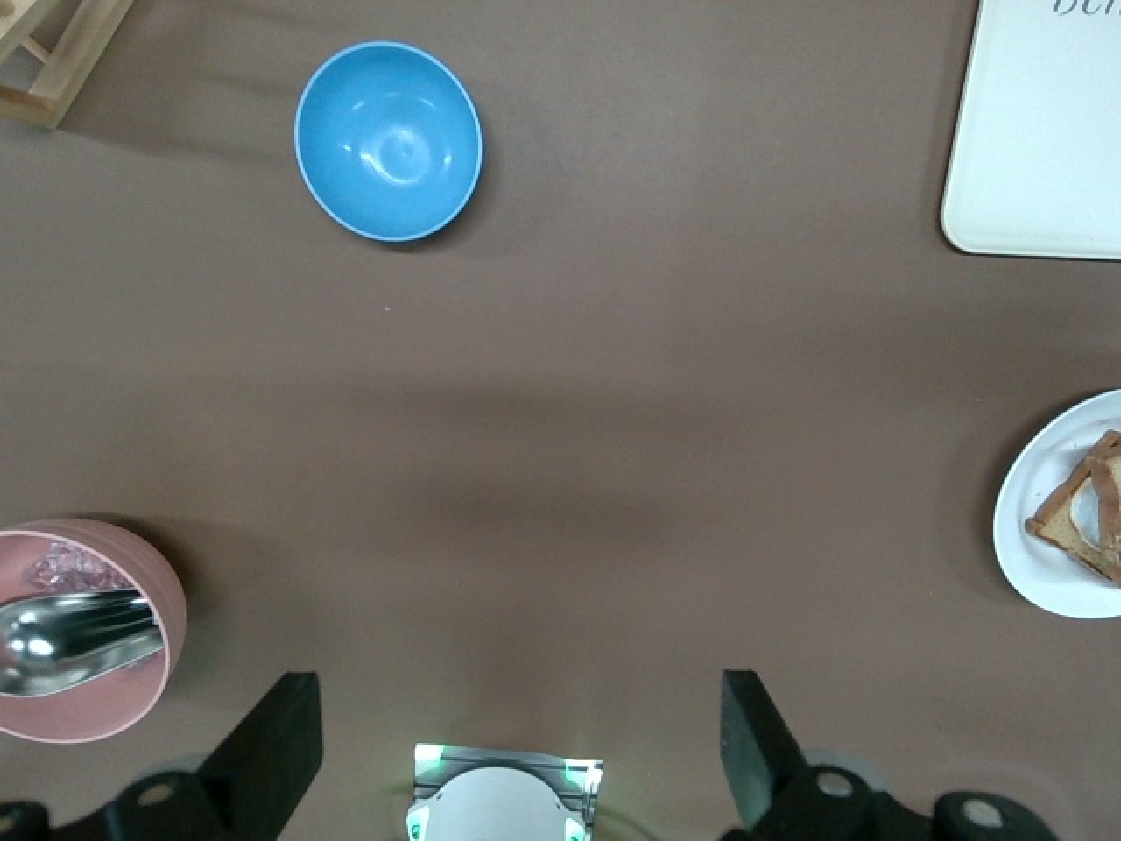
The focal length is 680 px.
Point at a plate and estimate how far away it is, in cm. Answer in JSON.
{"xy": [1041, 570], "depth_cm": 62.8}
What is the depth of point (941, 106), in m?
0.533
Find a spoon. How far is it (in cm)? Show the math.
Pixel: (60, 640)
Edge pixels: (73, 594), (83, 683)
Span in pixels = √((83 − 73)² + (683 − 594)²) = 90 px
True span ≈ 8.0 cm
Distance from the camera = focal length × true span / span in pixels = 680 × 8.0 / 90 = 60.4 cm
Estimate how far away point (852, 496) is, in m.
0.621
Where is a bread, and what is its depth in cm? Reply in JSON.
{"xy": [1053, 524], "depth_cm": 60.7}
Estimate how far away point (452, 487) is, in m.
0.612
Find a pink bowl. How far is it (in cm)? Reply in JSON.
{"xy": [107, 705], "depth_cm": 59.5}
